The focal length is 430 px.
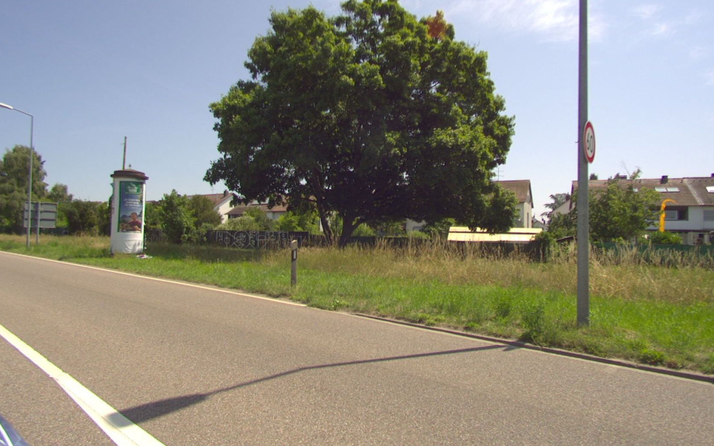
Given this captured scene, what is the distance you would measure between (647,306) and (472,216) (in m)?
22.3

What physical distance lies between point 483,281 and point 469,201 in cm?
1517

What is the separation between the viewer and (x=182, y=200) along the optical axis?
38555 millimetres

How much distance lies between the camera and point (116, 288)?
10675mm

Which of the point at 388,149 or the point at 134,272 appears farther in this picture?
the point at 388,149

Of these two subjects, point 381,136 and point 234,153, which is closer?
point 381,136

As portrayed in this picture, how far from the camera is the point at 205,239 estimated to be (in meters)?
38.0

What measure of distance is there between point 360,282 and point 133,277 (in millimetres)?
7268

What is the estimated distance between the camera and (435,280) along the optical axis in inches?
438

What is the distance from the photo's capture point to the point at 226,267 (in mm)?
15100

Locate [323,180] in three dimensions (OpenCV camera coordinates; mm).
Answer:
(-2371, -2887, 30015)

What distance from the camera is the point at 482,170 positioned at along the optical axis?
20.2m

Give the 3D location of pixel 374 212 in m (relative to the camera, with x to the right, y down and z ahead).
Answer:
(1.11, -0.66, 27.44)

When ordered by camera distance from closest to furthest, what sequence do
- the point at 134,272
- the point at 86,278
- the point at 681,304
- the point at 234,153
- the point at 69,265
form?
the point at 681,304 < the point at 86,278 < the point at 134,272 < the point at 69,265 < the point at 234,153

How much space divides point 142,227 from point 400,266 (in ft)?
47.7

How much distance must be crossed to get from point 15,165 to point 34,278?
2810 inches

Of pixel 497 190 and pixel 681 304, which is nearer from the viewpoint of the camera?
pixel 681 304

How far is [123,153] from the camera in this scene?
138 feet

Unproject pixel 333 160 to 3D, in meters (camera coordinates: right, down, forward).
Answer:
(-1.27, -3.32, 23.42)

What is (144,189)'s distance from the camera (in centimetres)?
2084

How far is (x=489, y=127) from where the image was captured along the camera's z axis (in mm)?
25029

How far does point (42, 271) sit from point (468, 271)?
14387 millimetres

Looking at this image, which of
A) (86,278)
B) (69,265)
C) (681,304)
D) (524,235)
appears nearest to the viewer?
(681,304)
